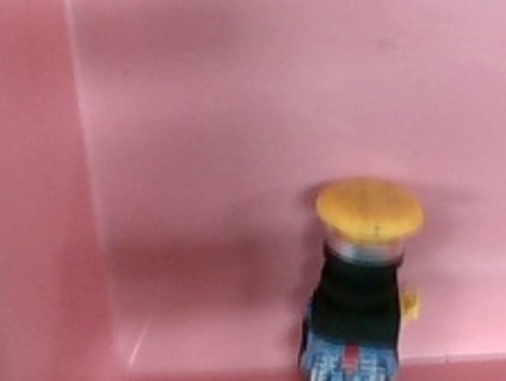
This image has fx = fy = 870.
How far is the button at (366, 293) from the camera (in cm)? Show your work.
Actual size ≈ 3.1 cm
Edge pixels: (315, 287), (400, 297)
Size in pixels = √((400 - 315)² + (297 - 287)²) = 86 px
Depth = focal length · actual size / size in pixels = 870 · 3.1 / 86 = 31.4 cm
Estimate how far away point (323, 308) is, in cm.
32.0
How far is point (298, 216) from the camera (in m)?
0.333
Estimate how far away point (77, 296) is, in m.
0.310
